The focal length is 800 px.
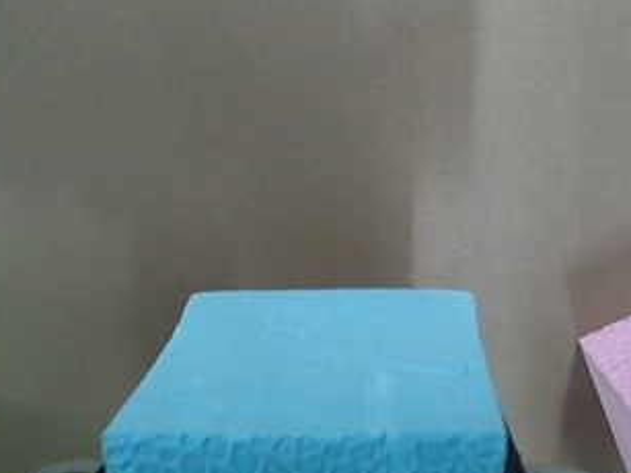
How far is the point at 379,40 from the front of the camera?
20.0 cm

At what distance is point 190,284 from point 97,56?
0.213 ft

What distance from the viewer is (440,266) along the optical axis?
0.22 meters

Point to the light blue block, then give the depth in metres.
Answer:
(309, 449), 0.115 metres

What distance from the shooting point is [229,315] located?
15.6cm

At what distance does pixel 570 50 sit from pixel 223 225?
0.337ft

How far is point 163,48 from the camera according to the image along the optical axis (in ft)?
0.66

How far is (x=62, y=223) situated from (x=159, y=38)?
5.6 centimetres

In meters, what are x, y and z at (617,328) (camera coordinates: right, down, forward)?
(0.085, 0.026, 0.222)

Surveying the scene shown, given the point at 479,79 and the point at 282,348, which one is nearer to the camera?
the point at 282,348

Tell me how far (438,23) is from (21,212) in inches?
4.70

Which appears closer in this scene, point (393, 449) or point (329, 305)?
point (393, 449)

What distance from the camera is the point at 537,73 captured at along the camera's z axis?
0.20 meters

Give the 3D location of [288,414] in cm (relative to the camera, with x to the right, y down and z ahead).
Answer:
(-0.4, 2.6, 12.0)

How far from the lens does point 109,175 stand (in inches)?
8.33

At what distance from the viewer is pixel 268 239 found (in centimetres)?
21.7

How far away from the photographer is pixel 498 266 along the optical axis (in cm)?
21.9

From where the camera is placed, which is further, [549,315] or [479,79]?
[549,315]
